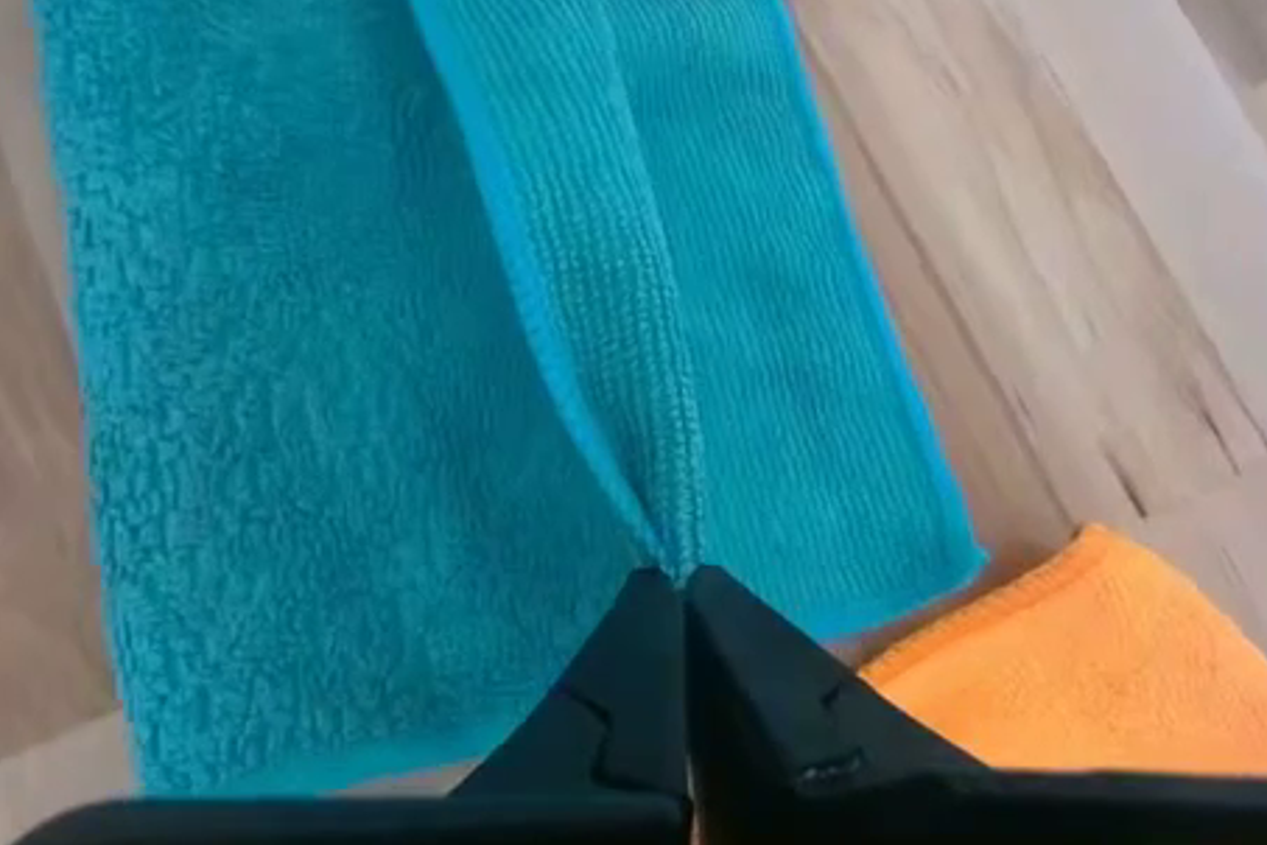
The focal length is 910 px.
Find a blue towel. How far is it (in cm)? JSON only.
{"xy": [493, 367], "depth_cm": 16.8}
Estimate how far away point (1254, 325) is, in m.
0.205
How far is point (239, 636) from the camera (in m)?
0.153
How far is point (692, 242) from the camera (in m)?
0.184
